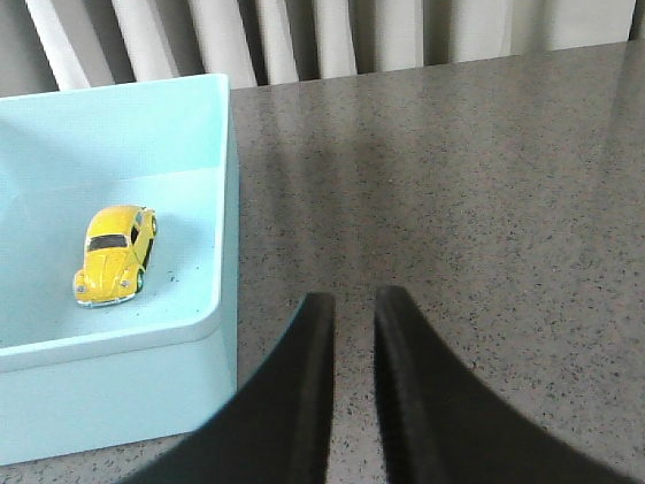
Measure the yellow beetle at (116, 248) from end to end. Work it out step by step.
Physical size ≈ 8.4 cm
Opposite edges: (102, 304), (127, 206)
Size in pixels = √((127 - 102)² + (304 - 206)²) = 101 px
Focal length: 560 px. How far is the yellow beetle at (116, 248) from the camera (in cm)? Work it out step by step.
Distance from the camera = focal length · physical size / size in pixels = 560 · 8.4 / 101 = 46.6 cm
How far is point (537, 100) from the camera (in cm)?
66.8
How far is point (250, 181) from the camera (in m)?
0.567
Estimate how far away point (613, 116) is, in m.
0.628
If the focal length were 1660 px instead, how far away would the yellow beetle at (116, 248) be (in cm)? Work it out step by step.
Distance from the camera = focal length · physical size / size in pixels = 1660 · 8.4 / 101 = 138.1 cm
